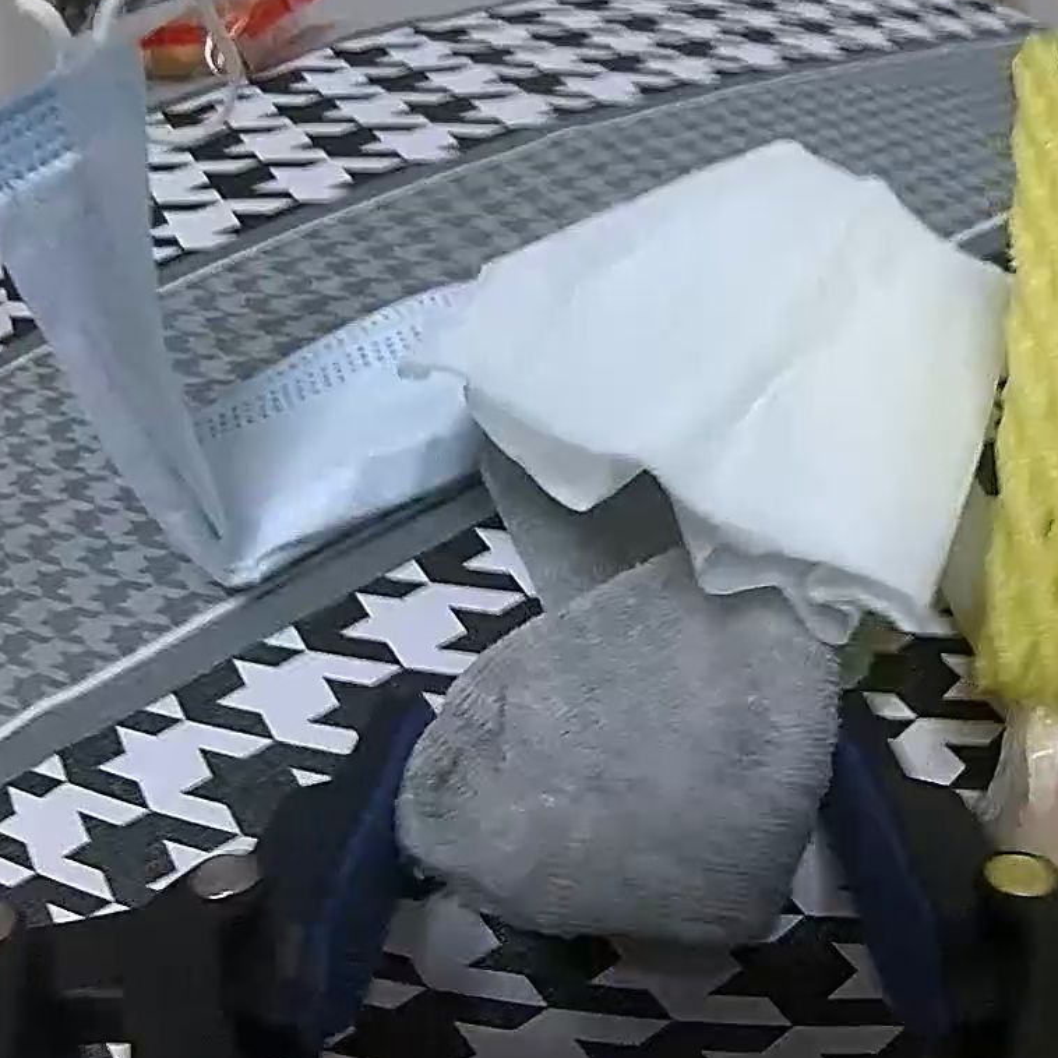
The estimated width of the grey sock @ (626, 771) is 0.05 meters.
The distance from the camera to the blue face mask @ (316, 443) is 0.15 meters.
The image puts the grey sock @ (626, 771) at a depth of 0.09 meters.
